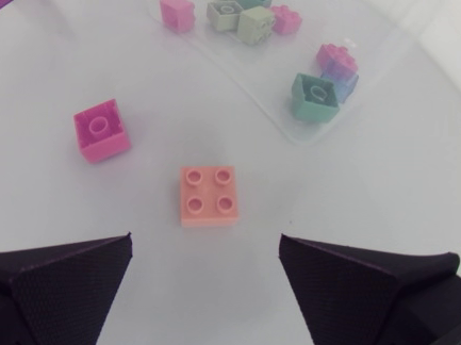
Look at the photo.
straight-line distance the orange brick @ (209, 194) to the pink brick @ (102, 131) ... 77mm
the orange brick @ (209, 194) grip opening ... 30mm
viewer distance to the orange brick @ (209, 194) ... 131mm
